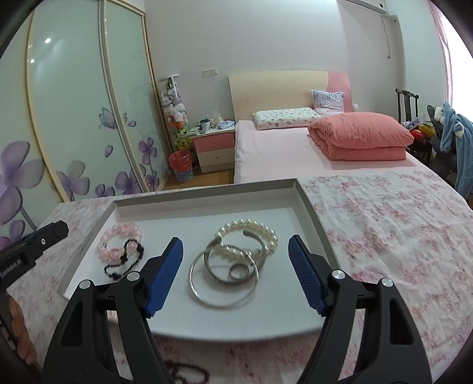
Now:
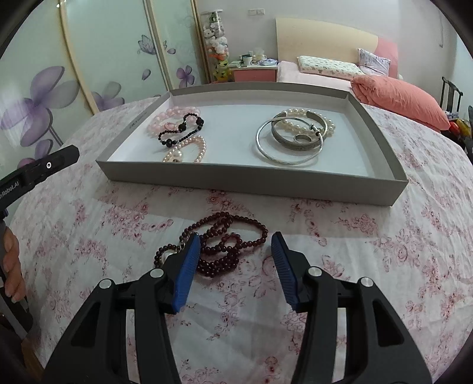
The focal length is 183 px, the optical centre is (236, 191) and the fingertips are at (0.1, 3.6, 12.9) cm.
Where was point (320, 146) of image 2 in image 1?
[256, 278]
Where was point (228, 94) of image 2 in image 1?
[168, 206]
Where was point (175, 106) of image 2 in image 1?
[120, 221]
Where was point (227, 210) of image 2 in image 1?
[170, 356]
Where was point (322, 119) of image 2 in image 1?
[261, 235]
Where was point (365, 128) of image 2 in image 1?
[313, 227]
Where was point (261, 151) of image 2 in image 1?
[195, 293]
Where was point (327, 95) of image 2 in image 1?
[273, 188]
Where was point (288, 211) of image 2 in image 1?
[223, 355]
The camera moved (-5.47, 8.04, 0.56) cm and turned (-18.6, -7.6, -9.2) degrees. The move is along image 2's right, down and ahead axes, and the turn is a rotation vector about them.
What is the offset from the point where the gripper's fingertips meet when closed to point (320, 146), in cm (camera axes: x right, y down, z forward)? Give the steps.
In image 1: (256, 278)
Lens distortion: too large to triangulate
Estimated depth ≈ 17.3 cm
Right of the camera ≈ 8.9 cm
Down from the camera ≈ -4.8 cm
From the fingertips = (right, down, depth) − fingertips = (8.9, -4.8, 17.3) − (0.1, 3.6, 12.9) = (8.8, -8.4, 4.4) cm
Between the fingers? no
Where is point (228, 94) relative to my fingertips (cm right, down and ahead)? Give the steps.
In image 1: (168, 206)
Lens distortion: too large to triangulate
Estimated depth ≈ 27.8 cm
Right of the camera ≈ -1.4 cm
Down from the camera ≈ -16.4 cm
From the fingertips = (right, down, depth) − fingertips = (-1.4, -16.4, 27.8) − (0.1, 3.6, 12.9) = (-1.5, -20.0, 14.9) cm
Between the fingers? no
